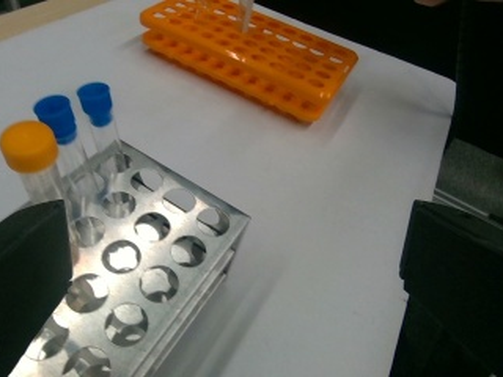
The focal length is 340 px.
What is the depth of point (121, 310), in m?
0.15
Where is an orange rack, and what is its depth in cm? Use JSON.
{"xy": [277, 63], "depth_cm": 36.6}
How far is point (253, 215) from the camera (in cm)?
28.9
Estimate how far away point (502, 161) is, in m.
1.45
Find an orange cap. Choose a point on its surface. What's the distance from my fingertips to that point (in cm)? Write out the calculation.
Where the fingertips would meet: at (235, 208), depth ≈ 11.2 cm
Orange cap: at (27, 142), depth ≈ 13.6 cm
Ahead = object depth − fingertip depth = 13.6 − 11.2 = 2.4 cm
Right of the fingertips ≈ -8.1 cm
Down from the fingertips ≈ -2.5 cm
Total distance = √(ahead² + right² + down²) = √(2.4² + (-8.1)² + (-2.5)²) = 8.8 cm
